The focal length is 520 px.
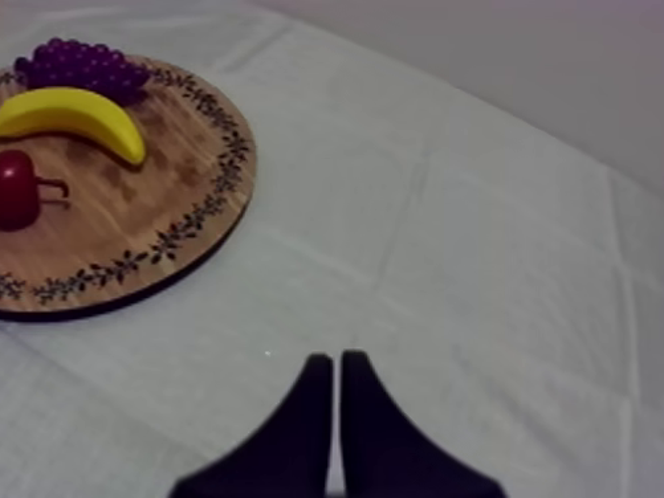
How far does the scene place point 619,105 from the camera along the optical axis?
538mm

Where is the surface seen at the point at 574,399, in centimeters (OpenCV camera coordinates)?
(16.6, 10.4, 31.6)

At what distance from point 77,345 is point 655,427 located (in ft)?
1.29

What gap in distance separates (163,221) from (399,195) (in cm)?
19.4

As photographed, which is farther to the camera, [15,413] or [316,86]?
[316,86]

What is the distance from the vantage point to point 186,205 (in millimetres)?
347

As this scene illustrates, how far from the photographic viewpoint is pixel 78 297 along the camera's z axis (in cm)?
27.4

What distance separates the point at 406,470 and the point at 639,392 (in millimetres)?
360

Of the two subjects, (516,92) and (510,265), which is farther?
(516,92)

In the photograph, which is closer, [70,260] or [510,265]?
[70,260]

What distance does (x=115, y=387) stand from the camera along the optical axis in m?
0.25

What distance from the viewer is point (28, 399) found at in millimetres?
235

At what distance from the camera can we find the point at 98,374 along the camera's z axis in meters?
0.26

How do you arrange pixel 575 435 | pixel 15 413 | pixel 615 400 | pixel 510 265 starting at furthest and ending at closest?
pixel 510 265 → pixel 615 400 → pixel 575 435 → pixel 15 413

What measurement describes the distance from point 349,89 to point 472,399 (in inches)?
13.93

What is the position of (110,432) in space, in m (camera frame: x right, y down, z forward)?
(-0.115, 0.094, 0.236)

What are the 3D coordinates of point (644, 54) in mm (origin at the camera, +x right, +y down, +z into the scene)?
(365, -231, 493)

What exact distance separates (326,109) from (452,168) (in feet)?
0.44

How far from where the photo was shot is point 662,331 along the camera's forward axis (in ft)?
1.28

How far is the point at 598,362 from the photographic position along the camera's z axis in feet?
1.14

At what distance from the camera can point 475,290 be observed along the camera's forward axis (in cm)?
36.9

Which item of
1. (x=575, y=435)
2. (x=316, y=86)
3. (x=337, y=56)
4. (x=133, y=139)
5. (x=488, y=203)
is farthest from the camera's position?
(x=337, y=56)

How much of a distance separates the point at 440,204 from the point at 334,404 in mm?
351
